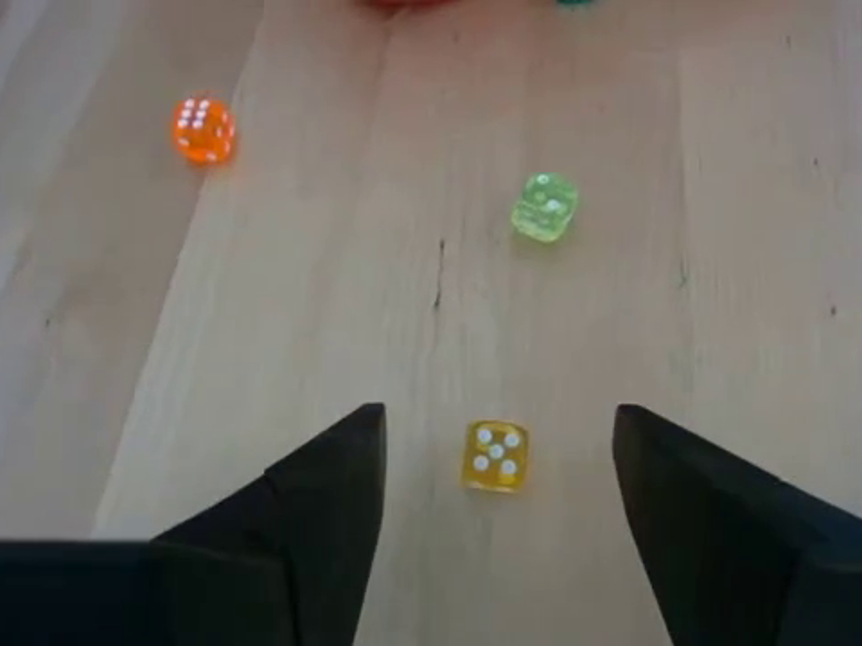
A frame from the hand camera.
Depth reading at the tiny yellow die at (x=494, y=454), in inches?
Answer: 5.7 inches
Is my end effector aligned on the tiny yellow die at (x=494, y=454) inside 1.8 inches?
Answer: yes
